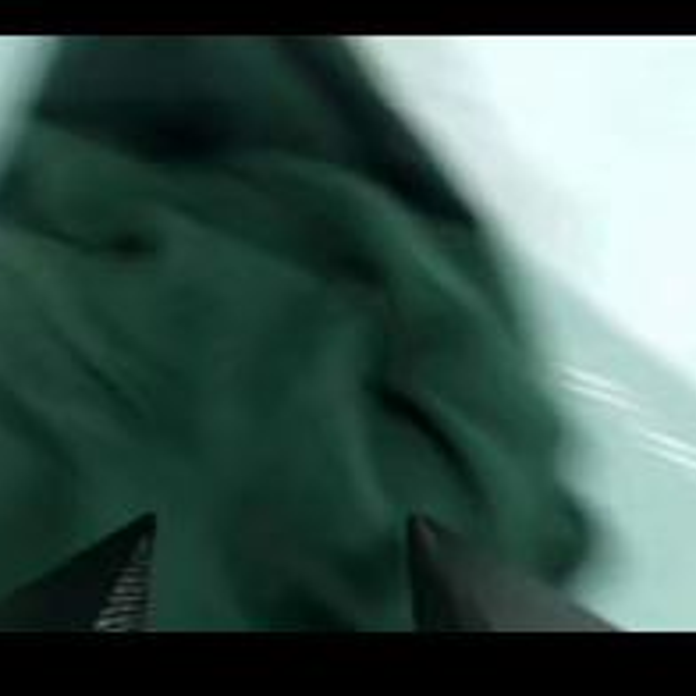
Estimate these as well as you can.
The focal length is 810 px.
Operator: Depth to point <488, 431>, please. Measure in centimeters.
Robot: 26.2
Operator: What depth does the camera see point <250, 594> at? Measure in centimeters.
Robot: 25.9
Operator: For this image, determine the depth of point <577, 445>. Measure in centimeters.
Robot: 27.0
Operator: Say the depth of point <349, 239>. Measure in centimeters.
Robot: 25.7
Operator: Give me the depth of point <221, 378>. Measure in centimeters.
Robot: 25.5
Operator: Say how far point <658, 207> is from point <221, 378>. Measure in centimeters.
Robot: 14.3
